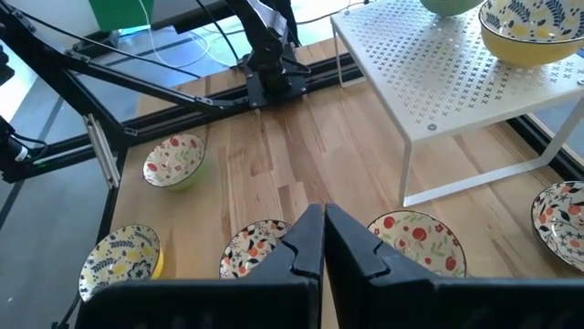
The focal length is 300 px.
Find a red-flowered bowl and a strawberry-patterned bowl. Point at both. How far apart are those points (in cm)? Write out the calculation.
Red-flowered bowl: pixel (558, 204), depth ≈ 37.5 cm
Strawberry-patterned bowl: pixel (173, 161), depth ≈ 57.6 cm
Difference in the image plane ≈ 57.8 cm
Depth difference = 57.6 - 37.5 = 20.1 cm
Total distance = √(difference in the image plane² + depth difference²) = √(57.8² + 20.1²) = 61.2 cm
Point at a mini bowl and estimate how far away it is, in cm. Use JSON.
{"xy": [126, 257], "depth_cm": 47.0}
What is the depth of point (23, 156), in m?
0.655
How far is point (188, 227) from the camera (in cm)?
50.2
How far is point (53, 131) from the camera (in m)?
2.326
